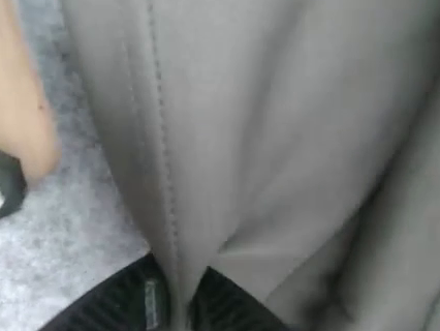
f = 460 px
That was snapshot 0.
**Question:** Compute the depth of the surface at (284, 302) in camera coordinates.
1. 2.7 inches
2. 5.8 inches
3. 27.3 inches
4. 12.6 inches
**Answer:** 2

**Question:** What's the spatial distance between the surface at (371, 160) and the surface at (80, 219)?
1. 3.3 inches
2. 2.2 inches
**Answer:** 1

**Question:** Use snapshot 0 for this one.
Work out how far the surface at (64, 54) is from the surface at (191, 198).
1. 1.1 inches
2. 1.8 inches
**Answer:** 2

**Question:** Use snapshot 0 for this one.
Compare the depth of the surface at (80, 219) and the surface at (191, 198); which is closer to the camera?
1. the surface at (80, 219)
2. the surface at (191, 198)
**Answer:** 2

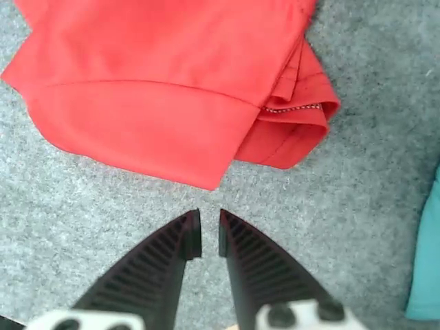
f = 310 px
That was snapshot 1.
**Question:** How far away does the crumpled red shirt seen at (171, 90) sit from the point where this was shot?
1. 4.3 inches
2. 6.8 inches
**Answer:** 2

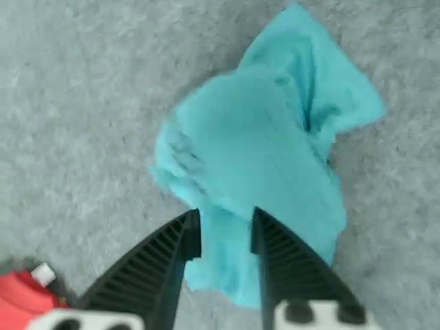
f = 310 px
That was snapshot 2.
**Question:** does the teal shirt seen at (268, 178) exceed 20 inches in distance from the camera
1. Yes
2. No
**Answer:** 2

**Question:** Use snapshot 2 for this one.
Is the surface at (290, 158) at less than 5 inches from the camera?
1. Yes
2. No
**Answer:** 2

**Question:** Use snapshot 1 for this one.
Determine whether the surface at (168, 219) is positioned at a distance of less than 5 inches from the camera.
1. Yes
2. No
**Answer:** 2

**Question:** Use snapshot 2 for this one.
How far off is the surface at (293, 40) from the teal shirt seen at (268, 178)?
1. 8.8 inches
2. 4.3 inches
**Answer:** 2

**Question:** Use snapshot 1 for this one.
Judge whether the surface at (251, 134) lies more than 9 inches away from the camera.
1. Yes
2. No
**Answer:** 2

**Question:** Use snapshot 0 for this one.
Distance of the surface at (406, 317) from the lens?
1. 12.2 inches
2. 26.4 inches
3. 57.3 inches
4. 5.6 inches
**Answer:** 4

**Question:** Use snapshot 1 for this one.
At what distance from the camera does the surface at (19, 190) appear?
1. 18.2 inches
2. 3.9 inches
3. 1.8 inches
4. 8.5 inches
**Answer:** 4

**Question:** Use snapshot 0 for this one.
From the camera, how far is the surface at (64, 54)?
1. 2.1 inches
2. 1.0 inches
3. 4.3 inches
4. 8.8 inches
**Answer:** 3

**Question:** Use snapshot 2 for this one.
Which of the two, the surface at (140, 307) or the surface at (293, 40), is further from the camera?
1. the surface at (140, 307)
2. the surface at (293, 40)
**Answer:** 2

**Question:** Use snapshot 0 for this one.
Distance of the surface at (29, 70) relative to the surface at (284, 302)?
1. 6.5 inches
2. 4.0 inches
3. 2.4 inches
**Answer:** 2

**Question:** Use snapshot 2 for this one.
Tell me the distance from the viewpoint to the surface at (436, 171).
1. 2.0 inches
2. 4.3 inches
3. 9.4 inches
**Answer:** 3

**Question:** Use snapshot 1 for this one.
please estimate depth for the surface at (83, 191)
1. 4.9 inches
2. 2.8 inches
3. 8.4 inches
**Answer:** 3

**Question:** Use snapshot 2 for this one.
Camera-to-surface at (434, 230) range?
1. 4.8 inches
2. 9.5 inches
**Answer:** 2

